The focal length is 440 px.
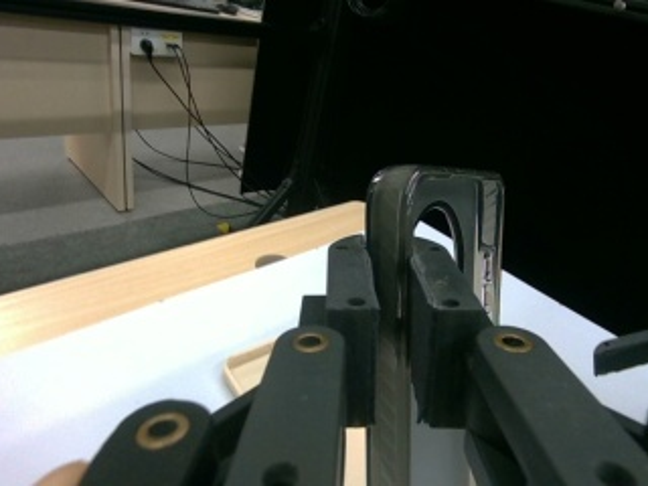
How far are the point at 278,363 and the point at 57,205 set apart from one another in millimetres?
1900

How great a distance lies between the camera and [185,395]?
33.8cm

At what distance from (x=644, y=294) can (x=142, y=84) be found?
1.580 meters

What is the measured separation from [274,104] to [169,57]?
1.271 ft

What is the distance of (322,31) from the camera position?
1.321 metres

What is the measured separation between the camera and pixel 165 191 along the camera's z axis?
192.3 cm

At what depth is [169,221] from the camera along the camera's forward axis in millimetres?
1740

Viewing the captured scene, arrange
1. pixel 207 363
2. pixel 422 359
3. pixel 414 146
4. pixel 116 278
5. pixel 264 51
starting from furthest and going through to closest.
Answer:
pixel 264 51
pixel 414 146
pixel 116 278
pixel 207 363
pixel 422 359

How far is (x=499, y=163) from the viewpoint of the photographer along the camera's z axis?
3.557 ft

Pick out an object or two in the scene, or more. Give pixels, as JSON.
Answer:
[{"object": "case", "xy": [436, 229]}]

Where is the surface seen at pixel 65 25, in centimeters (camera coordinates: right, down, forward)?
(-74.6, -63.2, 130.8)

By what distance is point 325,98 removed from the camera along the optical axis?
1.398 metres

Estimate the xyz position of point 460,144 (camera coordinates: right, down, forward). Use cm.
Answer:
(36.4, -26.1, 114.8)

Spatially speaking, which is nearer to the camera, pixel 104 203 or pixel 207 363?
pixel 207 363

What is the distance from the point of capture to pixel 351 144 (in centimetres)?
142.8

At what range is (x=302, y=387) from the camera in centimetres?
6.1

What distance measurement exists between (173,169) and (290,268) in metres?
1.788

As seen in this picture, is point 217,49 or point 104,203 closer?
point 217,49
